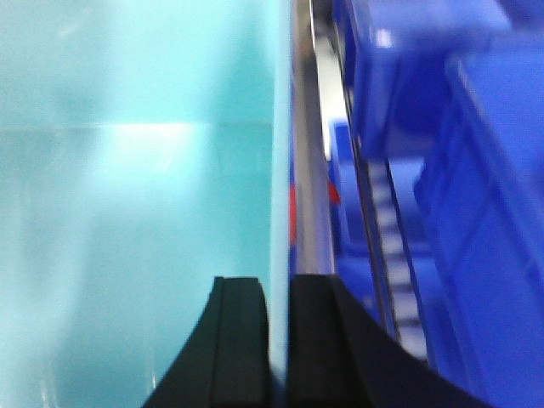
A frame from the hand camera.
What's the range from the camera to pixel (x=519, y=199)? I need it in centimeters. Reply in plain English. Pixel (x=519, y=199) sits about 27.7 cm away.
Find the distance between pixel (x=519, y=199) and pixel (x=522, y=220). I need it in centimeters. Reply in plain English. It's about 1.4 cm.
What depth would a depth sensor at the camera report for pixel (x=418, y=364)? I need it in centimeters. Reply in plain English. Maybe 7.8 cm.
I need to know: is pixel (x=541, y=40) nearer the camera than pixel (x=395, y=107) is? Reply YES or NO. YES
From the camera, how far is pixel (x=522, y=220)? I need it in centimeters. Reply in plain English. 27.2 cm, roughly.
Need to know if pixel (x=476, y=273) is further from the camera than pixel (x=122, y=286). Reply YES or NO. YES
